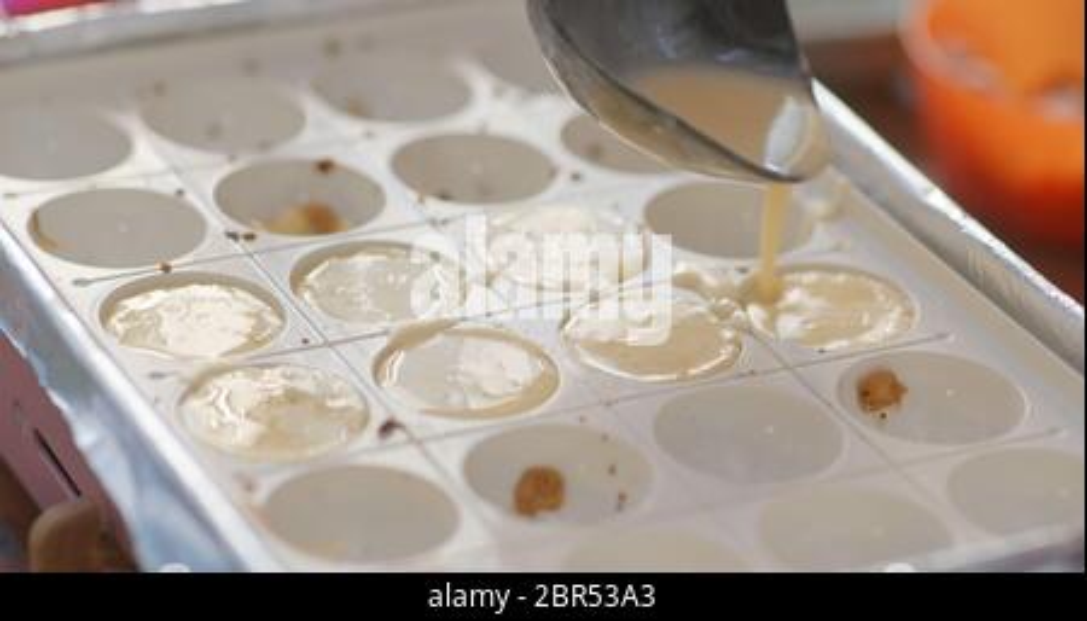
The true length of the cream-colored batter at 653,339, not its pixel size, is 1.7 in.
In camera coordinates, the browned batter crumb at 307,221 has a depth of 34.9 in.
Based on the photo, the length of the browned batter crumb at 307,221 is estimated at 0.8 in.
The length of the round mold cavity at 361,515 is about 1.8 in.
